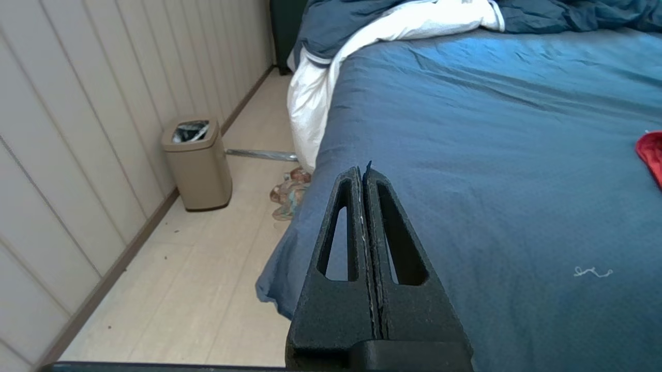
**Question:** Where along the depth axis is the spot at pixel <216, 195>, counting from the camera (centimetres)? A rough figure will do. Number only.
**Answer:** 117

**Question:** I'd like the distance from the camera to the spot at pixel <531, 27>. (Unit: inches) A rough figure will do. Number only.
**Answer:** 37

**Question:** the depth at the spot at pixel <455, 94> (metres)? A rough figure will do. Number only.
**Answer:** 0.61

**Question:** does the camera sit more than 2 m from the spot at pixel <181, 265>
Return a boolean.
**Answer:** false

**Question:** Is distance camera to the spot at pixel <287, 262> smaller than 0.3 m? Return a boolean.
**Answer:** false

